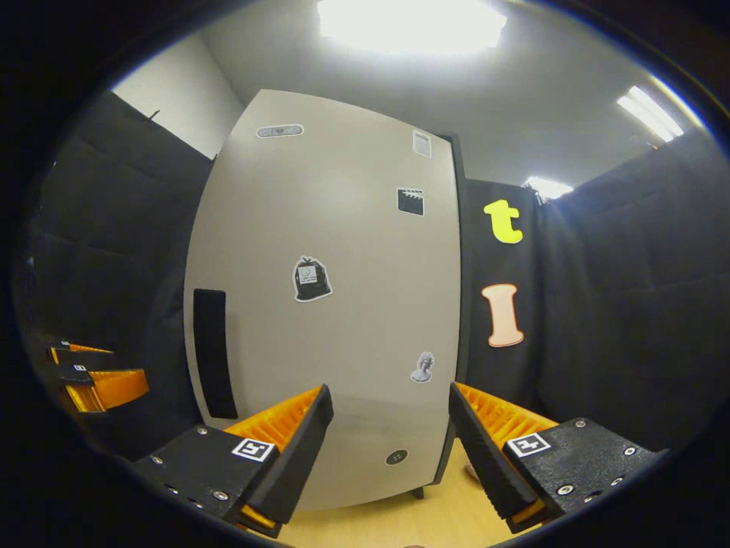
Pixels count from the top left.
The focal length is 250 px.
Of the two, pixel (487, 201) and pixel (530, 409), the farther is pixel (487, 201).
Of the two, pixel (532, 406) and pixel (488, 178), the farther is pixel (488, 178).
Of the two, pixel (268, 422) and pixel (294, 454), the farther is pixel (268, 422).
